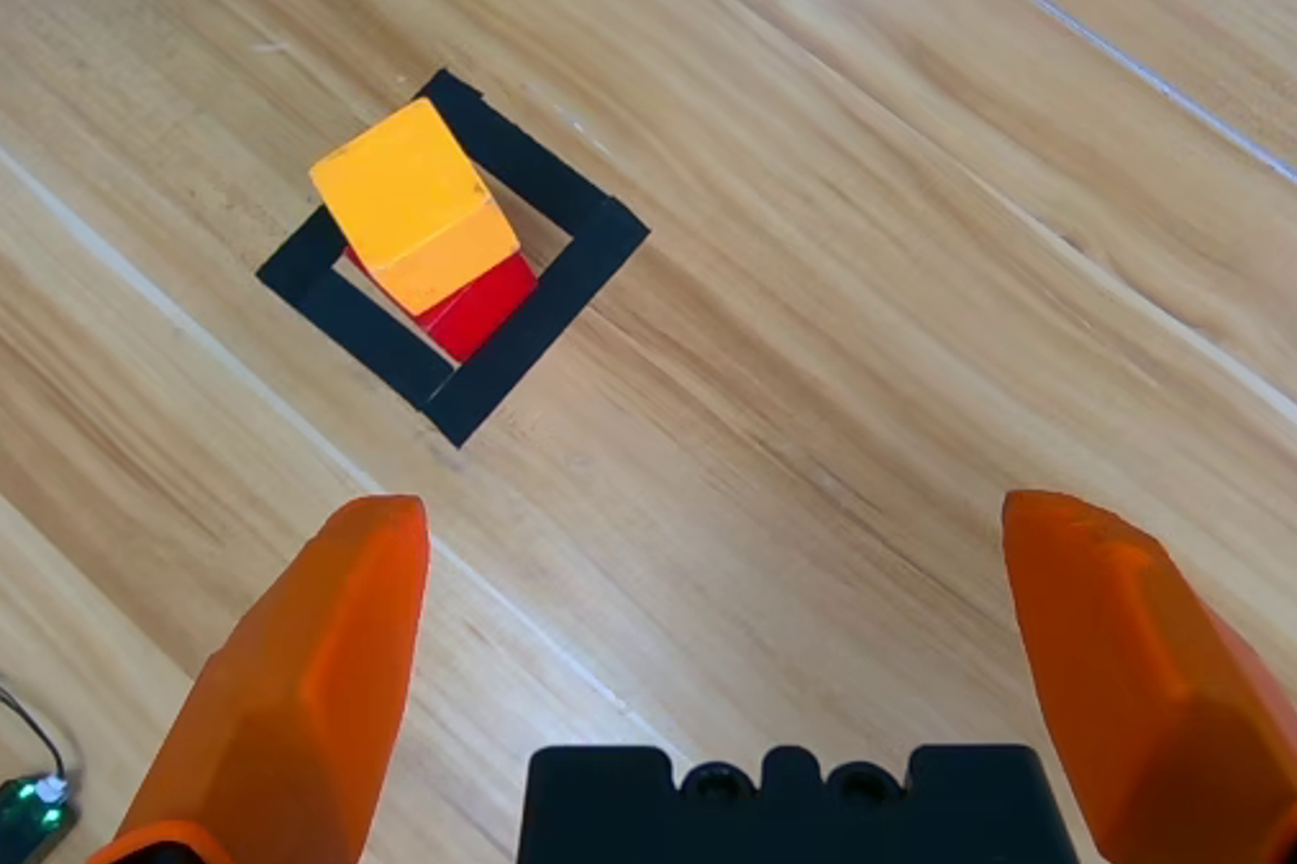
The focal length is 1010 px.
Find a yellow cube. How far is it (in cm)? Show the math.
Pixel: (411, 206)
Edges: (364, 132), (462, 286)
Size in the image = sqrt((462 - 364)^2 + (286 - 132)^2) = 183 px
Actual size ≈ 5.0 cm
Depth = focal length * actual size / size in the image = 1010 * 5.0 / 183 = 27.6 cm
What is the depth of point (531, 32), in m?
0.370
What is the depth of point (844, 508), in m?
0.336
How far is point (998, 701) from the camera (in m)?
0.324
